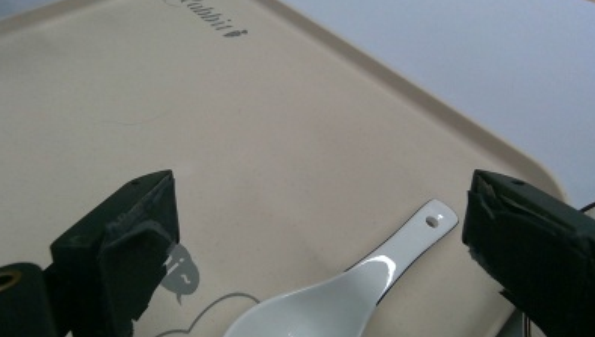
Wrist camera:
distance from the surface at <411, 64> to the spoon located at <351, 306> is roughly 0.19 m
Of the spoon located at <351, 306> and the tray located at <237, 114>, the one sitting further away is the tray.
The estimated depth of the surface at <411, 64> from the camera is 0.25 m.
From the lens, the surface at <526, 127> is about 0.22 m away.
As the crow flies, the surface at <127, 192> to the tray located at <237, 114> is 0.14 m.
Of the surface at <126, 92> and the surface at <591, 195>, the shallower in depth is the surface at <591, 195>.
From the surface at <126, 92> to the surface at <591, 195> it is 0.30 m.
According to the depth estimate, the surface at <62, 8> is 0.28 m from the camera.
